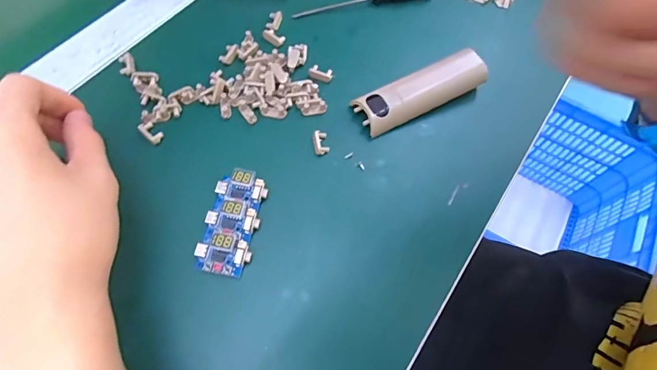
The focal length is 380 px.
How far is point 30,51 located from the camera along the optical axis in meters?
0.808

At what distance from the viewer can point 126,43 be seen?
1.011 ft

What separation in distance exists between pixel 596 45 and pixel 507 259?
323 millimetres

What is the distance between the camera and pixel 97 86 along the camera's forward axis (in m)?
0.284

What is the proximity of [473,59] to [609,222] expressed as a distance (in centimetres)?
79.6

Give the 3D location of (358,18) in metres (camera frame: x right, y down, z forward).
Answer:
(0.026, -0.147, 0.337)

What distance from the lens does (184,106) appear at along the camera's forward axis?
11.14 inches

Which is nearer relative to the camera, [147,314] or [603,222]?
[147,314]

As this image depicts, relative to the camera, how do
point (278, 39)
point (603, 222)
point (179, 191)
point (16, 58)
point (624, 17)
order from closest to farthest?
point (624, 17)
point (179, 191)
point (278, 39)
point (16, 58)
point (603, 222)

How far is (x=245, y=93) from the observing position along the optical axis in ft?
0.949

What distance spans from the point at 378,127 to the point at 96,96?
0.208 metres

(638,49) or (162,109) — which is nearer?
(638,49)

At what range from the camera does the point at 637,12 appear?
12.3 centimetres

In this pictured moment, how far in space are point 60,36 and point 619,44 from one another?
1.045 metres

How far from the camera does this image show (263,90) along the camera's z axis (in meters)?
0.290

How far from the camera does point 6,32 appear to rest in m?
0.777

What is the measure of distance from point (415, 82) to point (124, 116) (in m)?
0.215

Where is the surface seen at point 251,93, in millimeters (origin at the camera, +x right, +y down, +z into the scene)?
(-58, -70, 288)

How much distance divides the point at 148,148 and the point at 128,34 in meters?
0.114

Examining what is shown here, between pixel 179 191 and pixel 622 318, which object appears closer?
pixel 179 191

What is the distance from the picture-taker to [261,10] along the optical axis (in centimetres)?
33.5

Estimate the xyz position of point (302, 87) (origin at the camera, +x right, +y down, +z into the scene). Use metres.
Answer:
(-0.020, -0.075, 0.294)

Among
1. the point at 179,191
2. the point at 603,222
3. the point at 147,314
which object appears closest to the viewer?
the point at 147,314
